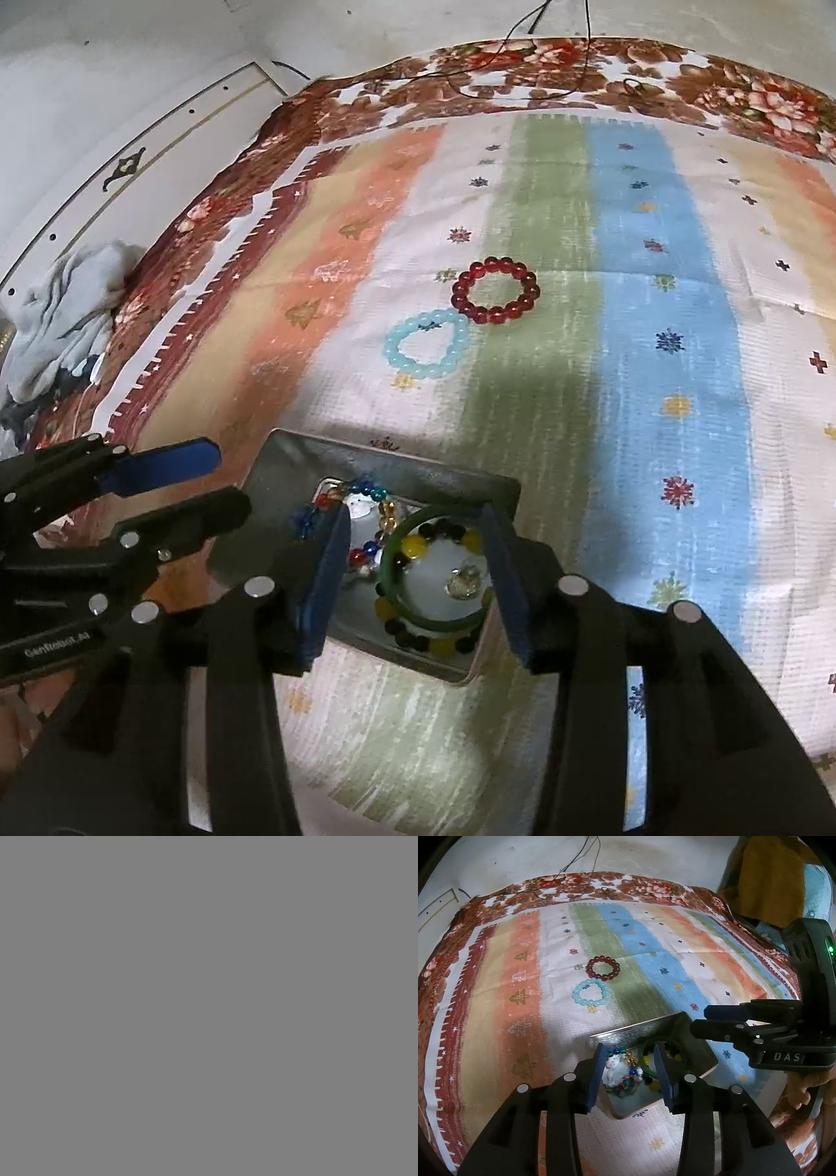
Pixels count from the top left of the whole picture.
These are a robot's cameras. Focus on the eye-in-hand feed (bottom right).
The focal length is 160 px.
Query: Guess how far the open metal tin @ 635,1027 is from the lens. Tell me briefly.
Result: About 19.8 cm from the camera.
Query: Would you say the spot at pixel 759,981 is behind the spot at pixel 584,1020, depth-wise, from the camera's view? Yes or no?
Result: Yes.
Query: Compared with the spot at pixel 592,964, is the spot at pixel 620,1141 closer to the camera? Yes or no?
Result: Yes.
Query: Please report the distance between the lens and the spot at pixel 698,1089. Tell me briefly.
Result: Roughly 6.7 cm.
